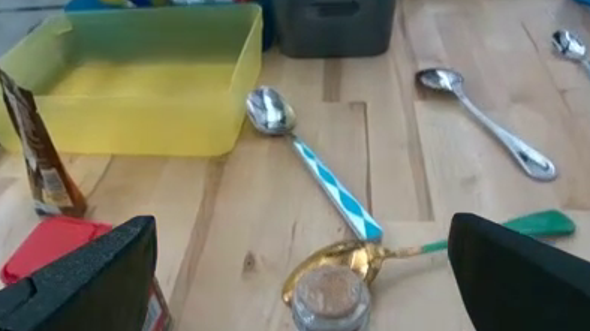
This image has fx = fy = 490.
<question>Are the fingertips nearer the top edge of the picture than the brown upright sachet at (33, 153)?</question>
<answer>No</answer>
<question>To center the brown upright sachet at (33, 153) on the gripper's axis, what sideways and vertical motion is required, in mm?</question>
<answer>Left 174mm / down 65mm</answer>
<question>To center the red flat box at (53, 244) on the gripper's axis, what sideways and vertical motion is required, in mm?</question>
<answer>Left 120mm / down 78mm</answer>
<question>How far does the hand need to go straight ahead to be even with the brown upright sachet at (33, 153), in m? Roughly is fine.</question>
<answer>0.23m</answer>
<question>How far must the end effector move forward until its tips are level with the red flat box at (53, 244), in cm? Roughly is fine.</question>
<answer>13cm</answer>
